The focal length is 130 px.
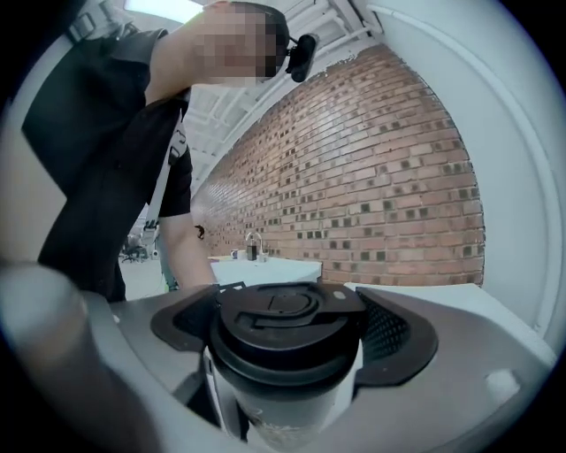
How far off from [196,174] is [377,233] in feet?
14.395

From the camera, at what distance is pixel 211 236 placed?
85.15 inches

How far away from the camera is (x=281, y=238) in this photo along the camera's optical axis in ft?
3.242

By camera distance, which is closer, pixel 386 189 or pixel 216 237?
pixel 386 189

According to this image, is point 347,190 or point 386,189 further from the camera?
point 347,190

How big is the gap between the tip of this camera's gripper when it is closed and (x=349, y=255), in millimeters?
643

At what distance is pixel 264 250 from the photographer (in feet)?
3.664

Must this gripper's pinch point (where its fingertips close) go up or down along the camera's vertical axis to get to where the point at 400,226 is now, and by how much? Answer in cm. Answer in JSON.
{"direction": "up", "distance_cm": 4.2}

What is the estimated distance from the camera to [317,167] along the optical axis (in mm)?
808

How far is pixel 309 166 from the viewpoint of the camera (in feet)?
2.774

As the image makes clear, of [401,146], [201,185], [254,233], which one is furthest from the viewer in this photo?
[201,185]

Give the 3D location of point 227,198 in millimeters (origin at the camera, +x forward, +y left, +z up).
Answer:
(1748, 810, 346)

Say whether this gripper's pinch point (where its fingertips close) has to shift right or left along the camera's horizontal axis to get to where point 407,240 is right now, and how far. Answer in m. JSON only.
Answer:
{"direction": "right", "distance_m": 0.531}

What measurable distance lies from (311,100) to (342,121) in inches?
16.66

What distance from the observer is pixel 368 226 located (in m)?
0.590

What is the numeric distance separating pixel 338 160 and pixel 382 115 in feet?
1.217

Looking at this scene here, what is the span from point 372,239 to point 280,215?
642 millimetres

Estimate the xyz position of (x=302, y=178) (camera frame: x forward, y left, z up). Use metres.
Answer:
(0.883, -0.112, 0.309)

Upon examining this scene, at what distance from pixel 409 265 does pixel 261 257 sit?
37.43 inches

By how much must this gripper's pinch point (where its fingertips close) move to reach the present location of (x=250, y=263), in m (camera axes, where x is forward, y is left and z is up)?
(0.901, 0.272, -0.257)

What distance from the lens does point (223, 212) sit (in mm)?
1837

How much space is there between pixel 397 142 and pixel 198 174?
14.227 ft

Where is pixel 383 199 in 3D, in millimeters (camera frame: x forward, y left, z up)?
(545, -454, 113)

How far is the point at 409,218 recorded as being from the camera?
1.519 feet

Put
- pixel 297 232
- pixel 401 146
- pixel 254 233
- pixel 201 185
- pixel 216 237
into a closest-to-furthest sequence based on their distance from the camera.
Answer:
pixel 401 146 < pixel 297 232 < pixel 254 233 < pixel 216 237 < pixel 201 185

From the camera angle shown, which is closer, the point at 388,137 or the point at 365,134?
the point at 388,137

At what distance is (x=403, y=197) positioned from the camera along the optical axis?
1.575ft
